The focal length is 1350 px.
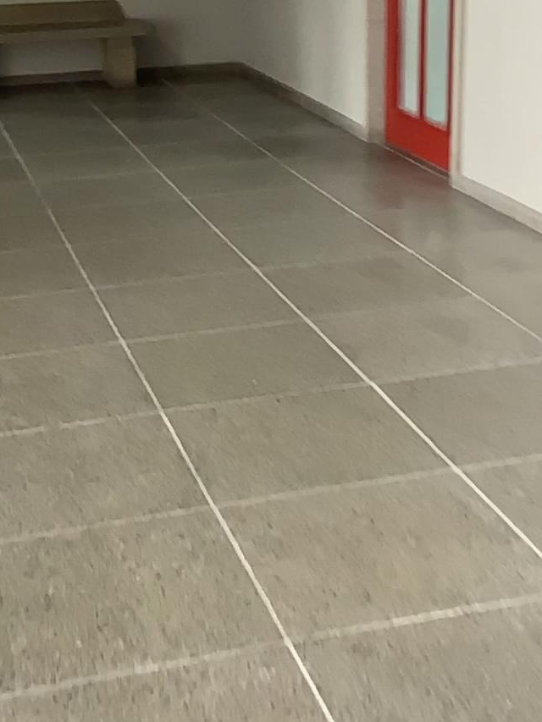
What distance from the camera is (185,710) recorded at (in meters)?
2.73

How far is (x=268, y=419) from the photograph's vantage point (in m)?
4.11

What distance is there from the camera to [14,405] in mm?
4264

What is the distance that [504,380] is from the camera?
4323 millimetres

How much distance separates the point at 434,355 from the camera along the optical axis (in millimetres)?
4546

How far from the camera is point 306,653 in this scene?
291cm

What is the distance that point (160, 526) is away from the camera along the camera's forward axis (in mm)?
3476
